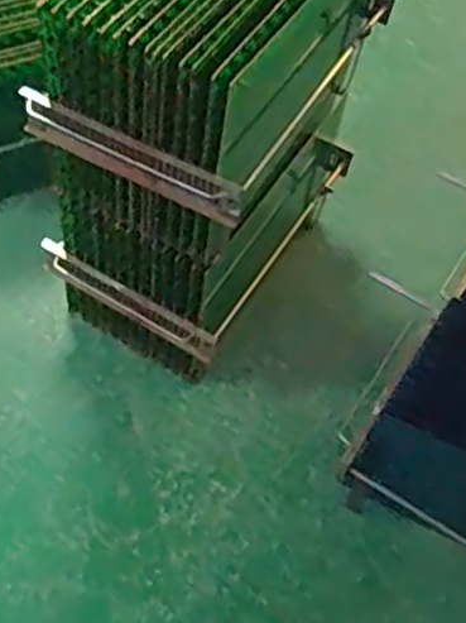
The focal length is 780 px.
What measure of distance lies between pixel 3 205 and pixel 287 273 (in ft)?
2.305

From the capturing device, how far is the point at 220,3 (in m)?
1.153

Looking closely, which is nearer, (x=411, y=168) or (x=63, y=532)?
(x=63, y=532)

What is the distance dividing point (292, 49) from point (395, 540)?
98.0 cm

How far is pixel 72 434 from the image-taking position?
5.290ft

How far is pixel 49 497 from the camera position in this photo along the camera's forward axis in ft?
5.045

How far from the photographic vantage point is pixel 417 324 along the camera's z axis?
5.402 ft

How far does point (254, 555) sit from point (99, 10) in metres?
1.028

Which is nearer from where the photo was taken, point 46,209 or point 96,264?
point 96,264

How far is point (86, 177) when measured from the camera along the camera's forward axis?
1.373 metres

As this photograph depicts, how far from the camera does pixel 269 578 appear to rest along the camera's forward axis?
1.511 meters

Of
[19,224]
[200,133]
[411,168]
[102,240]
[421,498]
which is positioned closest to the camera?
[200,133]

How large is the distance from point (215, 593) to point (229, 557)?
0.233 ft

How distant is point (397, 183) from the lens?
89.61 inches

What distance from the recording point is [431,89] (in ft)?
8.389

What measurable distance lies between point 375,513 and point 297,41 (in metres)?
0.937

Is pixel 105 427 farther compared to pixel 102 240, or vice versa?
pixel 105 427

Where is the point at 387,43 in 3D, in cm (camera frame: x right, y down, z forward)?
(51.7, -90.4, 264.2)

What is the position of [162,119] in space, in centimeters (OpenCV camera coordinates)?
(-10.7, -29.0, 116.1)

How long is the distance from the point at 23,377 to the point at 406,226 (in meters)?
1.119

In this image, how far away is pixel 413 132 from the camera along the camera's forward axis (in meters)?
2.454

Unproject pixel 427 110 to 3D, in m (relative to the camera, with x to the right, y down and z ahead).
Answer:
(0.618, -0.642, 2.514)

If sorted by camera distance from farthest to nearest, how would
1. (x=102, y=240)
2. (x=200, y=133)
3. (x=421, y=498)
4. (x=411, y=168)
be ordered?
(x=411, y=168) → (x=421, y=498) → (x=102, y=240) → (x=200, y=133)
